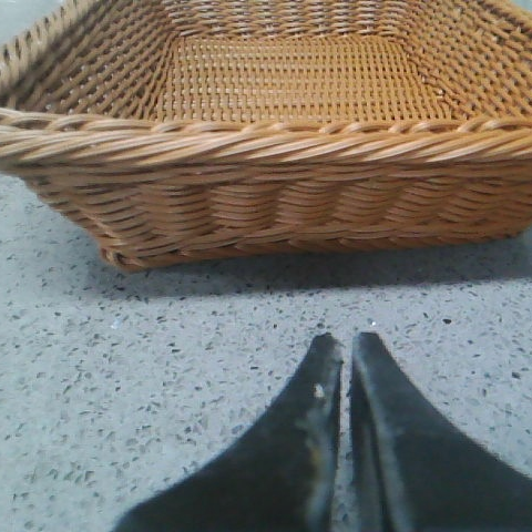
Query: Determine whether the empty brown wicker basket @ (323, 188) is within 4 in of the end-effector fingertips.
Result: yes
